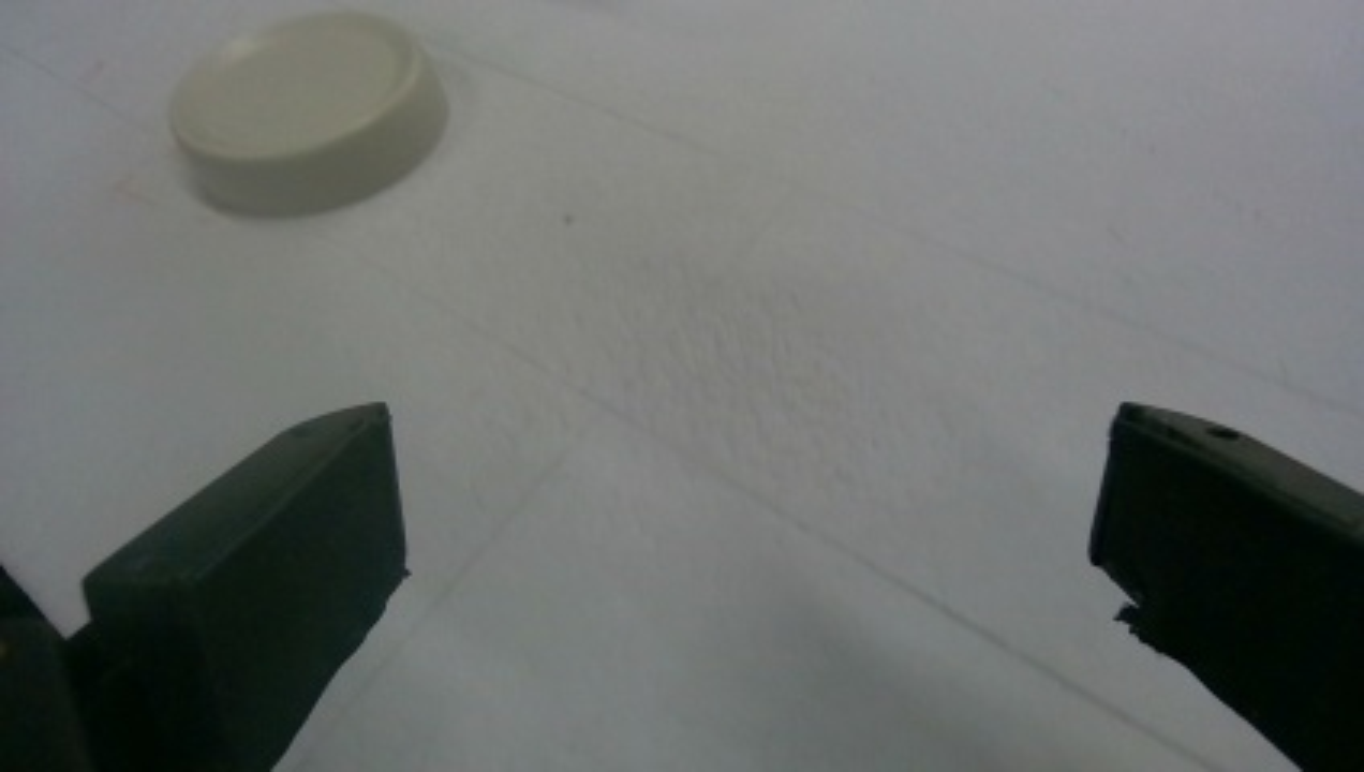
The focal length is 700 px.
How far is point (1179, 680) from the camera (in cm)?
13.3
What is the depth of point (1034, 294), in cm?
18.5
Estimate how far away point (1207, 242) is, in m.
0.191
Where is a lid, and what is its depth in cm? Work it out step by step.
Location: (307, 110)
Edges: (193, 161), (432, 65)
Span in the image = sqrt((432 - 193)**2 + (161 - 65)**2) = 258 px
Physical span ~ 7.7 cm
Distance = focal length * physical span / span in the image = 700 * 7.7 / 258 = 20.9 cm
